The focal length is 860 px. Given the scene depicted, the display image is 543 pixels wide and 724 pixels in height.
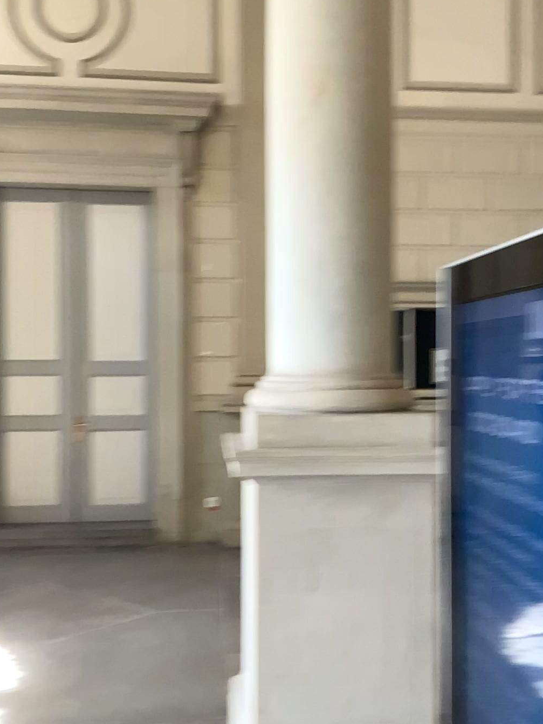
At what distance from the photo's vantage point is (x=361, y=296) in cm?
344

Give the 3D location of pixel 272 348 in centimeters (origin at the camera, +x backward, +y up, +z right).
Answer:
(-345, 5, 0)

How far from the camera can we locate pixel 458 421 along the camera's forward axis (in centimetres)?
126

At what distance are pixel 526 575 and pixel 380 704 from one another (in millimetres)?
2507

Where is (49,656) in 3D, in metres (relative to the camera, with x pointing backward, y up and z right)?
(-4.77, -1.61, -1.21)

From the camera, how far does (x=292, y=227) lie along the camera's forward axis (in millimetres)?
3403

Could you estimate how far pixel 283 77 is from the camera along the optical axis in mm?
3416

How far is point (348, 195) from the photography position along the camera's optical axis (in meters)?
3.43

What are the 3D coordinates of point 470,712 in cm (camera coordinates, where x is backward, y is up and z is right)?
(-120, -49, 28)

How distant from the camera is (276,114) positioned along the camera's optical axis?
11.3ft

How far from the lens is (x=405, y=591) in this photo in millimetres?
3330

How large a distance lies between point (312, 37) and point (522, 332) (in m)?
2.69

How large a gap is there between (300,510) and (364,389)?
0.54 metres

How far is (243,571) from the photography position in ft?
10.8

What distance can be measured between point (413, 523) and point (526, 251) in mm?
2476

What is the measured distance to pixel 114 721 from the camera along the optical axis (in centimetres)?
396
